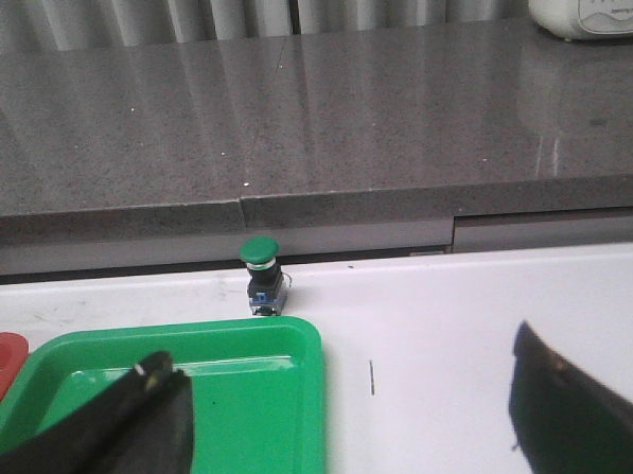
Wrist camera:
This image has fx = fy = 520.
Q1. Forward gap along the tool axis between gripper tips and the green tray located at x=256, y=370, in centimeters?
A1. 29.8 centimeters

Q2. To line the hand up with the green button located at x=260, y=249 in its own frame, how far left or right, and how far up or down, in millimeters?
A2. 77 millimeters left; 109 millimeters down

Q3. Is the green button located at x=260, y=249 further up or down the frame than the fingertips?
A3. up

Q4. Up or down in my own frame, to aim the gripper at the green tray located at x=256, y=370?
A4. down

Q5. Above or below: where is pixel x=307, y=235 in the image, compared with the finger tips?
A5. above

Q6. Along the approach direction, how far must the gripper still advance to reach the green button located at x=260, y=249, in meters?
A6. 0.362 meters

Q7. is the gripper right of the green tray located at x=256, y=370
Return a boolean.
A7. true

